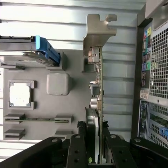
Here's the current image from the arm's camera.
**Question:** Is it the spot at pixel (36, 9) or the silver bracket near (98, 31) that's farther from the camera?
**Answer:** The spot at pixel (36, 9)

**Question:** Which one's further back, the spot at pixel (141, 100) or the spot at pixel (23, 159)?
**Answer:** The spot at pixel (141, 100)

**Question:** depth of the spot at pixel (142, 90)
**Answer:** Approximately 11.6 in

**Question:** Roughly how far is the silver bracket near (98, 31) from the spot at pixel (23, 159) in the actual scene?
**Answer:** Approximately 4.1 in

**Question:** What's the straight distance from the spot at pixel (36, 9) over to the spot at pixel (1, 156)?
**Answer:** Approximately 14.1 in

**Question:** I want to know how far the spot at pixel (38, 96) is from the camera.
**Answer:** Approximately 12.4 in

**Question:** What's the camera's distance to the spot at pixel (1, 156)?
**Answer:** Approximately 12.8 in

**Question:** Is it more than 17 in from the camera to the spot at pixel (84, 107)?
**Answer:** Nope

